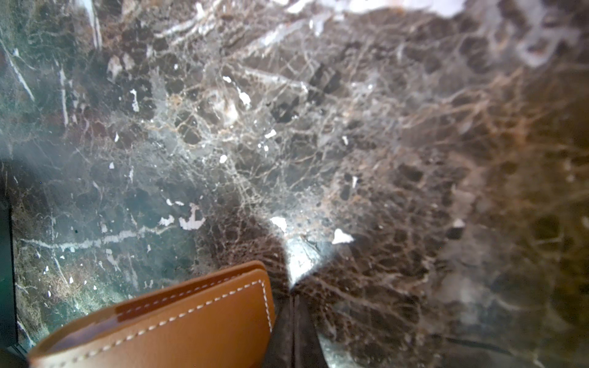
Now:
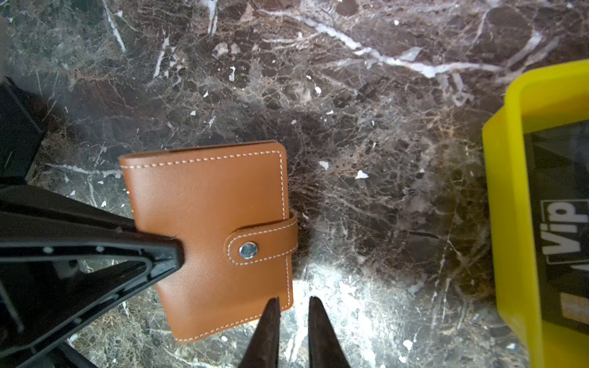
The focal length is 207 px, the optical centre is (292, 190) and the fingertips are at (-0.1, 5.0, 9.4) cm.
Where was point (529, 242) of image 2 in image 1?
out of view
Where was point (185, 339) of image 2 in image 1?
out of view
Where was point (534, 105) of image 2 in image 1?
out of view
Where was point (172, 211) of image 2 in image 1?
out of view
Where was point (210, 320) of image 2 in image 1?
out of view
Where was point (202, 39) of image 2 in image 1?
[92, 59]
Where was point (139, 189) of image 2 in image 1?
out of view
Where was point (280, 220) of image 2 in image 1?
out of view
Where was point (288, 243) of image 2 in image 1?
out of view
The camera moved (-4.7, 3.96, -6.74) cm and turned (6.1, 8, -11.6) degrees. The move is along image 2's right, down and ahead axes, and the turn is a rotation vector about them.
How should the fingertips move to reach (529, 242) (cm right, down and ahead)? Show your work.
Same point in image 1: out of view, so can't triangulate
Depth by eye ≈ 9.0 cm
Right of the camera ≈ 10.4 cm
Down from the camera ≈ 2.1 cm
Offset = (right, down, depth) - fingertips = (10.4, 2.1, 9.0) - (-0.1, 5.0, 9.4) = (10.5, -2.9, -0.4) cm
Between the fingers? no
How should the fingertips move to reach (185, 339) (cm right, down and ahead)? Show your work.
Same point in image 1: out of view, so can't triangulate
Depth by eye ≈ 12.4 cm
Right of the camera ≈ -6.4 cm
Down from the camera ≈ 8.4 cm
Offset = (right, down, depth) - fingertips = (-6.4, 8.4, 12.4) - (-0.1, 5.0, 9.4) = (-6.3, 3.4, 3.0) cm
Between the fingers? no
